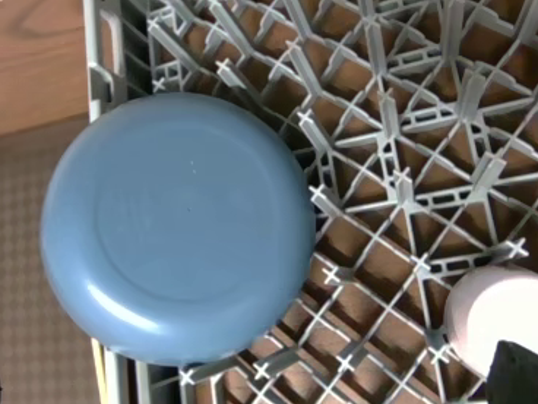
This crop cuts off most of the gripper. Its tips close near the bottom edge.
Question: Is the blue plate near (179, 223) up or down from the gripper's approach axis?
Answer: down

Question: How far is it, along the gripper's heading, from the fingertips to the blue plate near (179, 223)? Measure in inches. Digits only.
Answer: 7.9

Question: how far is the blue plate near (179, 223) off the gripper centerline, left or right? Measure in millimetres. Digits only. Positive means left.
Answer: 45

